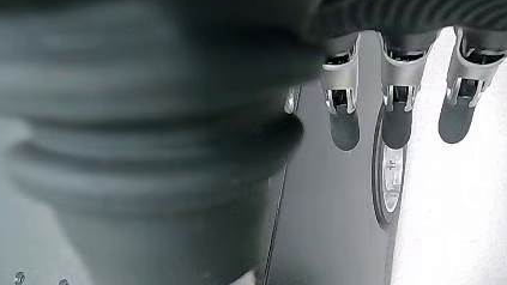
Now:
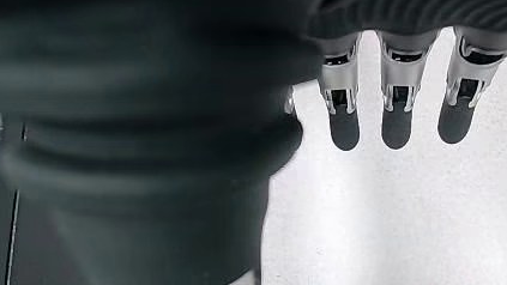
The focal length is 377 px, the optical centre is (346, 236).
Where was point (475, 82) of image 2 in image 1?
on the gripper
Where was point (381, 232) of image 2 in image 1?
out of view
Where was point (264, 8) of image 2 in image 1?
on the gripper
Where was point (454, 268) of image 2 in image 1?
out of view
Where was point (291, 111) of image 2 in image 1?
on the gripper
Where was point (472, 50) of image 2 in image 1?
on the gripper
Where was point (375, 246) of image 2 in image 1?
out of view
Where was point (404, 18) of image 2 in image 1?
on the gripper
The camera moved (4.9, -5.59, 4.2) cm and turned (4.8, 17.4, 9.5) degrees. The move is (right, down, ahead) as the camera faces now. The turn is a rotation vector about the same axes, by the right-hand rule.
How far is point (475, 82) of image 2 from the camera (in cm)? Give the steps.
Same point in image 1: it moves with the camera, so can't triangulate
Depth ≈ 14.4 cm
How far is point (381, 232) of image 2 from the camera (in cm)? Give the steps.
Same point in image 1: out of view, so can't triangulate
Depth ≈ 60.3 cm
